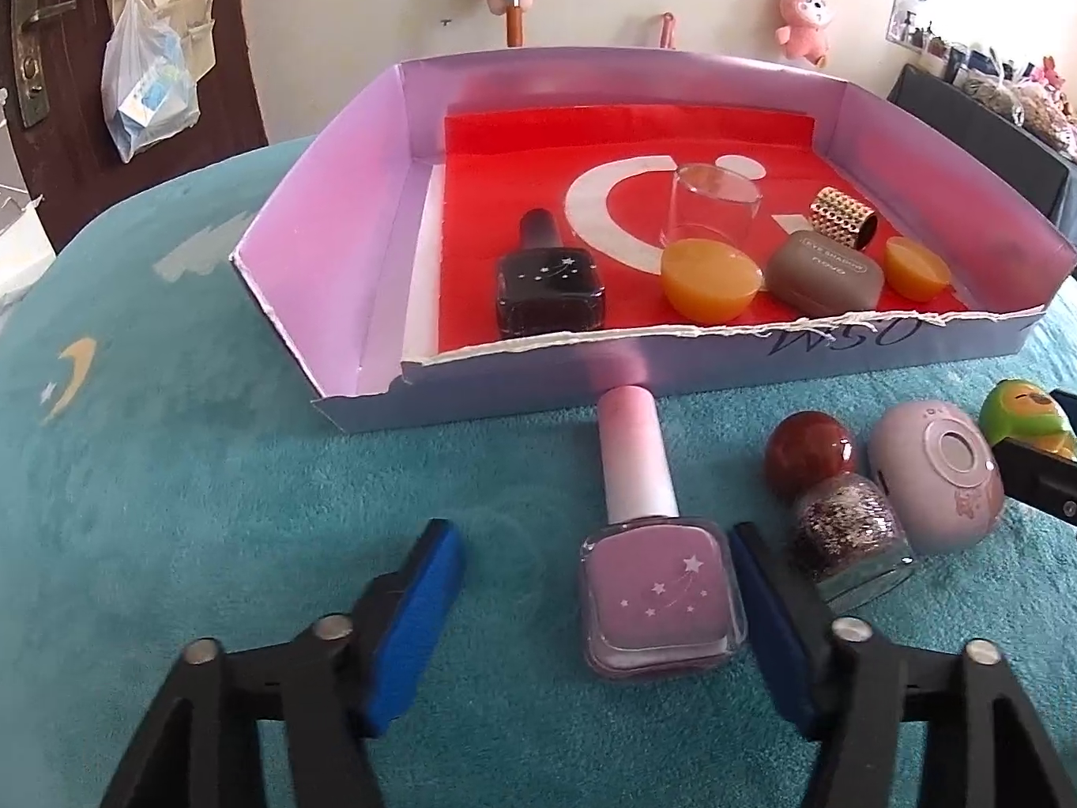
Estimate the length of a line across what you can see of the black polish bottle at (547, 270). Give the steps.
True size ≈ 3.2 cm
Opposite edges: (498, 276), (595, 266)
Apparent size = sqrt((595 - 498)^2 + (276 - 266)^2) = 98 px
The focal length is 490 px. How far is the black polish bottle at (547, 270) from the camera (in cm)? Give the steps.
Depth = focal length * true size / apparent size = 490 * 3.2 / 98 = 16.0 cm
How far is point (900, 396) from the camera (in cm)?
15.7
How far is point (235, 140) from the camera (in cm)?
81.2
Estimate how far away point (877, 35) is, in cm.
91.3
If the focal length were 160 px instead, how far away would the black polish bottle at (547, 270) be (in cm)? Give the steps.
Depth = focal length * true size / apparent size = 160 * 3.2 / 98 = 5.2 cm
